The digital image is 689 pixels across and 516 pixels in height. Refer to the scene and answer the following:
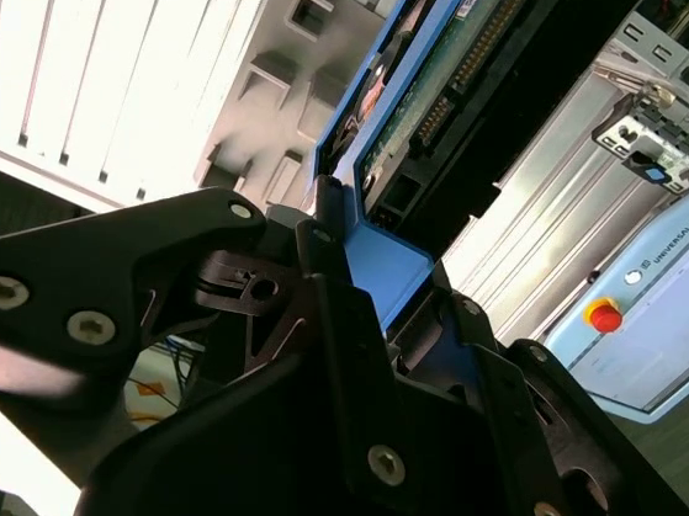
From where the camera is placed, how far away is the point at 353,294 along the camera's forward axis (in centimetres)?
9.8

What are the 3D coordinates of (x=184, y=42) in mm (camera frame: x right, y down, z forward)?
(-141, -190, 427)

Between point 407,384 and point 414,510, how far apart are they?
0.100 ft

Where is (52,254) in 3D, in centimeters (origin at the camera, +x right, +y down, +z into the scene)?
(-4.6, -0.1, 7.6)

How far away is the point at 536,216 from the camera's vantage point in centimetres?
51.8

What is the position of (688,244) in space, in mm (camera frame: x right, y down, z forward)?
(342, -13, 487)

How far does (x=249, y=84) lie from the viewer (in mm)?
428

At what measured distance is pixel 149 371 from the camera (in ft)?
4.964

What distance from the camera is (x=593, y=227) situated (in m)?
0.525

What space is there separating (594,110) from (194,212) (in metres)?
0.467

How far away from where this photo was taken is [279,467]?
0.066 m

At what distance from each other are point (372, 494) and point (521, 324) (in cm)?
57.2

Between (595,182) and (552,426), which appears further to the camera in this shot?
(595,182)

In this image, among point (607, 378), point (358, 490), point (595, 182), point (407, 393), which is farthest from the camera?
point (607, 378)

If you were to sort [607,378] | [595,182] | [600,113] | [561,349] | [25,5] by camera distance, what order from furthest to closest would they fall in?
[607,378] > [561,349] > [595,182] > [600,113] > [25,5]

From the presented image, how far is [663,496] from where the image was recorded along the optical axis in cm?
9.3

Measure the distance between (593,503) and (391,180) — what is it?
8.7cm

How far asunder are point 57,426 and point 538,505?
7.1 cm

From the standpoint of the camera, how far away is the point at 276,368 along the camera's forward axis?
82 millimetres

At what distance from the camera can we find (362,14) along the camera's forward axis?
1.349 feet

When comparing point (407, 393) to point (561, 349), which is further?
point (561, 349)

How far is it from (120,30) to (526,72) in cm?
41.9

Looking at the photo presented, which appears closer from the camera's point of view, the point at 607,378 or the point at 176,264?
the point at 176,264
